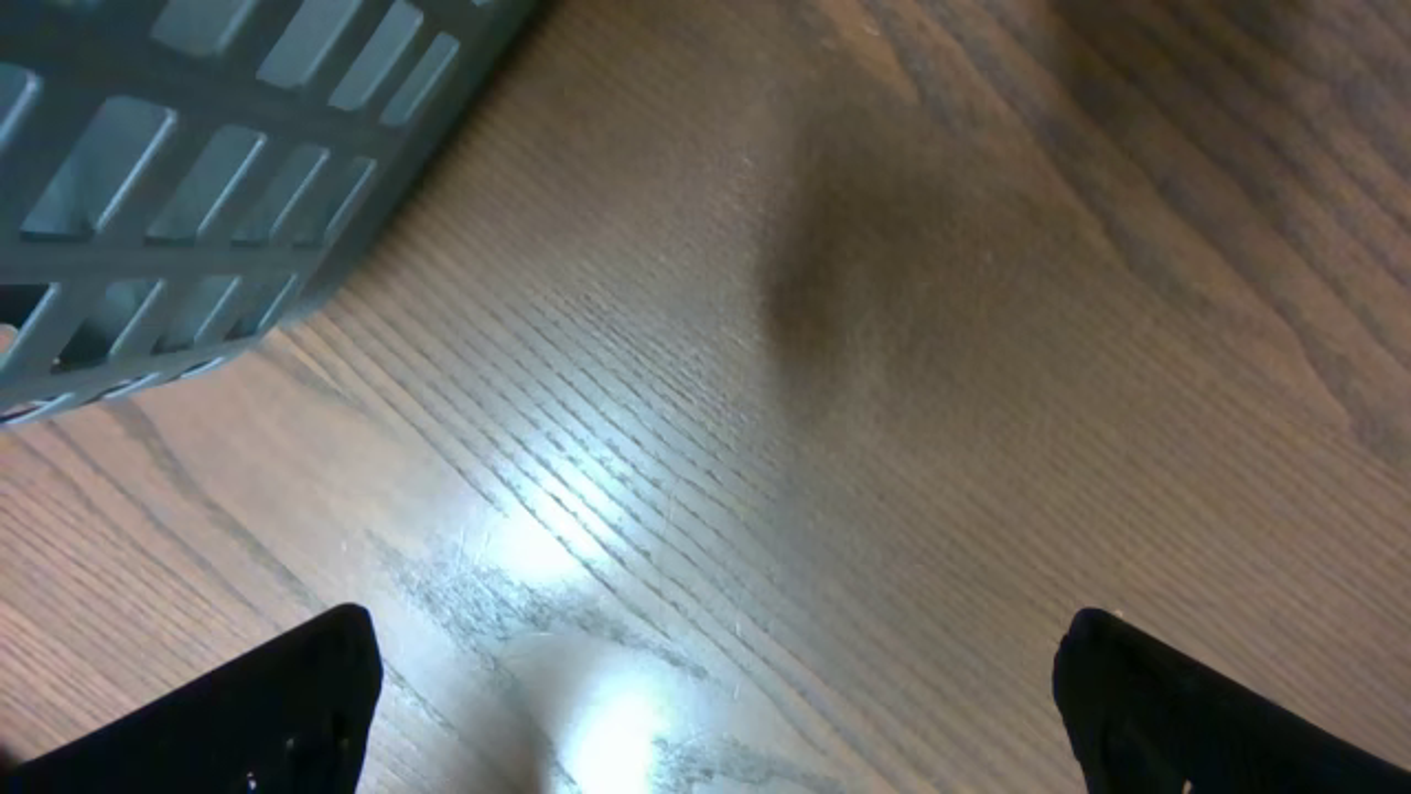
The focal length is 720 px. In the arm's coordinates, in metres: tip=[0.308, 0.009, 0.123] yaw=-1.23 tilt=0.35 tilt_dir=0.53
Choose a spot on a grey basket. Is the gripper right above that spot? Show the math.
Grey basket: at (223, 124)
Where the gripper would land: (739, 458)
Error right in the image ≈ -0.088 m
Error up in the image ≈ 0.077 m
Image right, in the arm's axes = (cos(yaw), sin(yaw)) = (cos(-1.23), sin(-1.23)) = (0.334, -0.942)
Image up, in the arm's axes = (-sin(yaw), cos(yaw)) = (0.942, 0.334)
Move = error right · image right + error up · image up = -0.088 · (0.334, -0.942) + 0.077 · (0.942, 0.334) = (0.043, 0.109) m
Goal = tip + move = (0.308, 0.009) + (0.043, 0.109) = (0.351, 0.118) m
Length of the move = √(0.043² + 0.109²) = 0.117 m
Lined up (within 0.02 m)? 0.117 ≥ 0.02, so no
